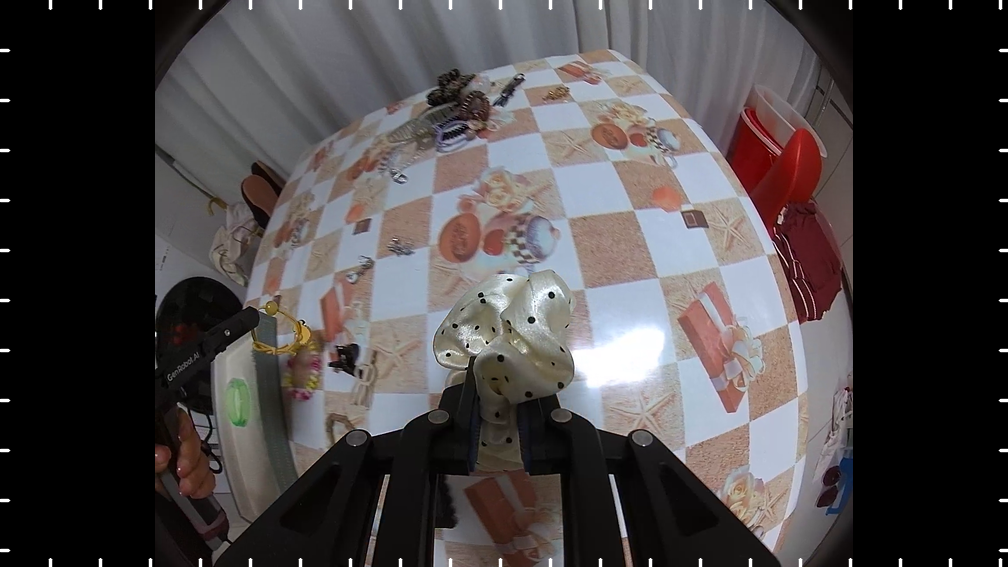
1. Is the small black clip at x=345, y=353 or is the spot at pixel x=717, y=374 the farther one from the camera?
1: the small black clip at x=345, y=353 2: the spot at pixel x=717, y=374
1
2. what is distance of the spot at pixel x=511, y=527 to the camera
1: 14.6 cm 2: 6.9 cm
1
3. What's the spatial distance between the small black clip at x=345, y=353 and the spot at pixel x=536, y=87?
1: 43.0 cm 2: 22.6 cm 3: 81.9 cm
1
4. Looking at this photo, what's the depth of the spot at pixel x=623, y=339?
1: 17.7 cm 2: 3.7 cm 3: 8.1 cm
1
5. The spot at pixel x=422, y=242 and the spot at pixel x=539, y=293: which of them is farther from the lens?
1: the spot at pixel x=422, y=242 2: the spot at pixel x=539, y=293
1
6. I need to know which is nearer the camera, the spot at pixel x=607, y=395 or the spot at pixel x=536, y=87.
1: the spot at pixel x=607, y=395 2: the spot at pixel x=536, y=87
1
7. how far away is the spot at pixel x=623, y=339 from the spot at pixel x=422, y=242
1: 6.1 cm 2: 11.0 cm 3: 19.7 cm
3
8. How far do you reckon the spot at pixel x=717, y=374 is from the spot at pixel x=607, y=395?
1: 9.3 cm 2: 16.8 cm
1
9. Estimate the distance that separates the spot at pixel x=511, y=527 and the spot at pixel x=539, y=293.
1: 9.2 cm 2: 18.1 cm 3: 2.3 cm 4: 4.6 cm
2
